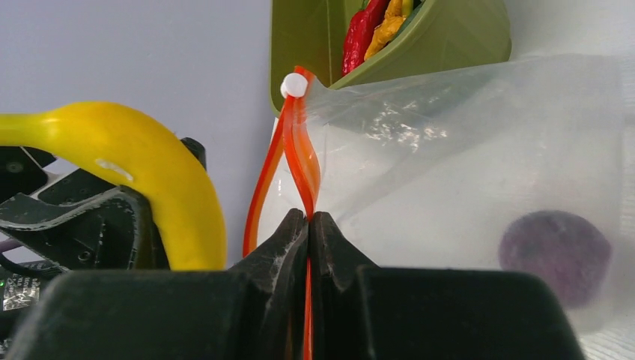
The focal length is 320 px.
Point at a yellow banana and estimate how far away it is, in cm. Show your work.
Position in the image: (99, 134)
Edges: (48, 111), (225, 239)
Span in the image = sqrt((225 - 48)^2 + (239 - 111)^2) = 218 px
Real span: about 10.0 cm
Distance from the camera = focal length * real span / span in the image = 320 * 10.0 / 218 = 14.7 cm
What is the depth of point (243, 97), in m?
0.743
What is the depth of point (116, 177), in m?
0.142
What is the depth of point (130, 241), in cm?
16.8
